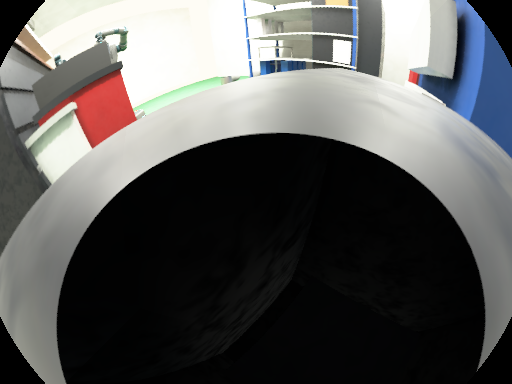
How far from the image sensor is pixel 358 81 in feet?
0.179

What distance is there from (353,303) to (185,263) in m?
0.377

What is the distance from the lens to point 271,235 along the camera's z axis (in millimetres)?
147

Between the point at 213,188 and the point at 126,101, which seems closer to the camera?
the point at 213,188

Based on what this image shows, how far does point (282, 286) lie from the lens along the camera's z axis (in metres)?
0.437

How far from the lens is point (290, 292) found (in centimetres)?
50.7

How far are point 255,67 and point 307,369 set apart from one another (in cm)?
563.4

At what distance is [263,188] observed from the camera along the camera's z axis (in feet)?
0.325

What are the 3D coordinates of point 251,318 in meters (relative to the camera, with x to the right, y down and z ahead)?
(-0.011, 0.306, 0.337)

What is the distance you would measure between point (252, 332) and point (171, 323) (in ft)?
1.611

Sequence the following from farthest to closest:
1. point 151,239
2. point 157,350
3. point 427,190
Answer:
point 427,190
point 157,350
point 151,239

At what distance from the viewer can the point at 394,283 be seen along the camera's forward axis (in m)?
0.207

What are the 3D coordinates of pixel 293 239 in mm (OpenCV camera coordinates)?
(52, 66, 227)

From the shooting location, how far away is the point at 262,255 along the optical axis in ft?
0.505

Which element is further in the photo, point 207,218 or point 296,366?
point 296,366

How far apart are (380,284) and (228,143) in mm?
362

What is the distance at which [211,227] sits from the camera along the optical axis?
0.253ft

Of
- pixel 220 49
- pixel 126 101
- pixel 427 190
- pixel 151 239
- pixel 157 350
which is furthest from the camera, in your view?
pixel 220 49

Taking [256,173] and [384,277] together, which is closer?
[256,173]

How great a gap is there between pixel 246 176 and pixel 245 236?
0.149ft

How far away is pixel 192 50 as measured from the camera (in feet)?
17.147

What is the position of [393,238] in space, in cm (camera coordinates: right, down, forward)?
(18.5, 6.3, 17.3)

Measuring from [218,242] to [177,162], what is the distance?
2.06 inches
